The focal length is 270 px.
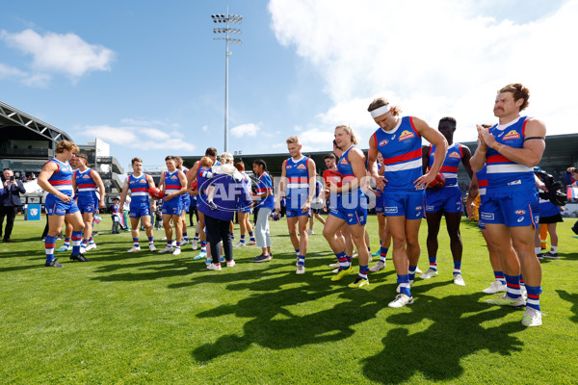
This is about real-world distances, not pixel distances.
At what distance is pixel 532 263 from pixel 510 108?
1570 millimetres

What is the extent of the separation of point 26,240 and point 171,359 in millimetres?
9968

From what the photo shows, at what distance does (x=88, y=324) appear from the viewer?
8.89 feet

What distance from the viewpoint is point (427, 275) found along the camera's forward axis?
14.4 ft

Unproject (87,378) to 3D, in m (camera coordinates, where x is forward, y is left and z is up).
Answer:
(1.88, 1.38, -1.28)

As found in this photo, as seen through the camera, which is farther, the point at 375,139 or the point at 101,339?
the point at 375,139

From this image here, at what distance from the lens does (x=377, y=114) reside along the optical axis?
3182mm

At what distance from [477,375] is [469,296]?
6.11 feet

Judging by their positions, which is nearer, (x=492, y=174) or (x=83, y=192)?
(x=492, y=174)

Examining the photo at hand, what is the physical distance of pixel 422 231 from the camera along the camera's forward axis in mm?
11531

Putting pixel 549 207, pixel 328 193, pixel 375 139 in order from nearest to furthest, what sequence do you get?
pixel 375 139
pixel 328 193
pixel 549 207

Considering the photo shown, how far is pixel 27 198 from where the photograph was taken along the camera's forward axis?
27594 millimetres

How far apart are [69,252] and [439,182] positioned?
8.27 metres

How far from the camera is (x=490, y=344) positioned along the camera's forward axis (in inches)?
90.4

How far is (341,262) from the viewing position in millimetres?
4473

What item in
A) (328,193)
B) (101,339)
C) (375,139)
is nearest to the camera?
(101,339)

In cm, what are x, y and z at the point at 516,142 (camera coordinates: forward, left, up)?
(272, -226, 49)

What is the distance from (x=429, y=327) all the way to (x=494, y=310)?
1032 mm

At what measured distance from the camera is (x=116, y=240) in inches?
360

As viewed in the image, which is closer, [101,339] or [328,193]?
[101,339]

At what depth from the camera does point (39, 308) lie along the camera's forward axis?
3.16m

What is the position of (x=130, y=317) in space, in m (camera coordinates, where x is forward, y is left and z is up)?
(2.88, 1.66, -1.31)

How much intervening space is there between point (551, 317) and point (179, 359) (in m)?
3.59
